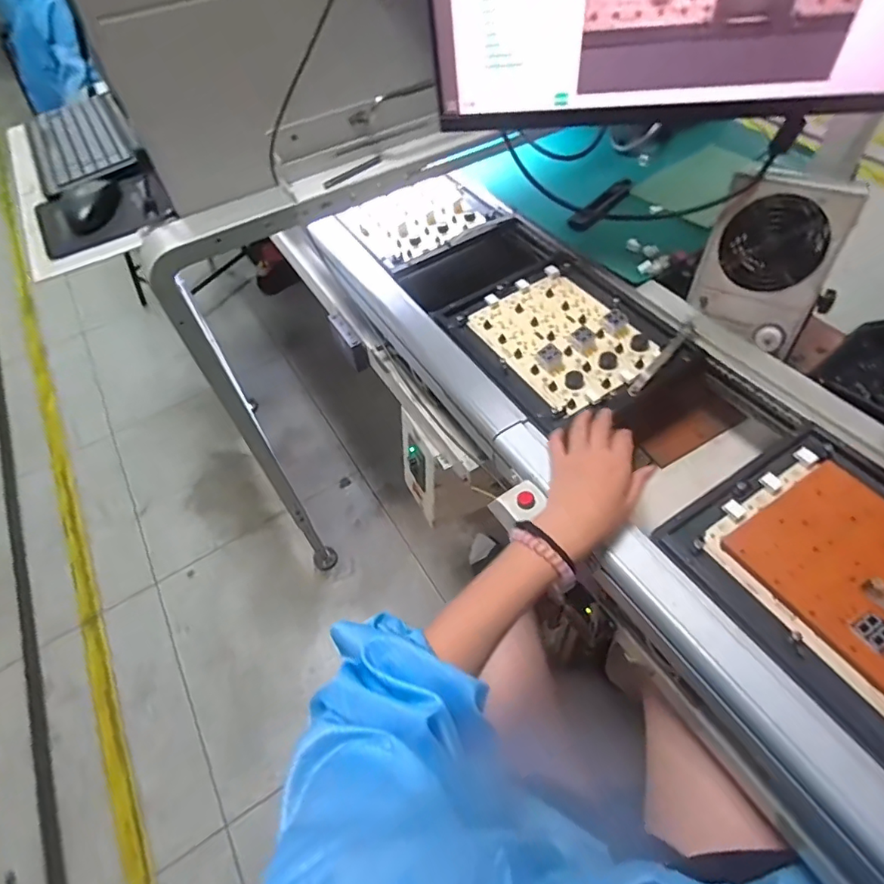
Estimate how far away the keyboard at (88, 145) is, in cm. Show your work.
Endpoints: (34, 161), (127, 125)
Physical span ~ 15.9 cm
Span in pixels = sqrt((127 - 34)**2 + (161 - 125)**2) = 100 px
Focal length ~ 520 px
Depth = focal length * physical span / span in pixels = 520 * 15.9 / 100 = 82.7 cm
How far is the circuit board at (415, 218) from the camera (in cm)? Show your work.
Endpoints: (336, 216), (493, 211)
Physical span ~ 26.6 cm
Span in pixels = sqrt((493 - 336)**2 + (216 - 211)**2) = 157 px
Depth = focal length * physical span / span in pixels = 520 * 26.6 / 157 = 88.1 cm
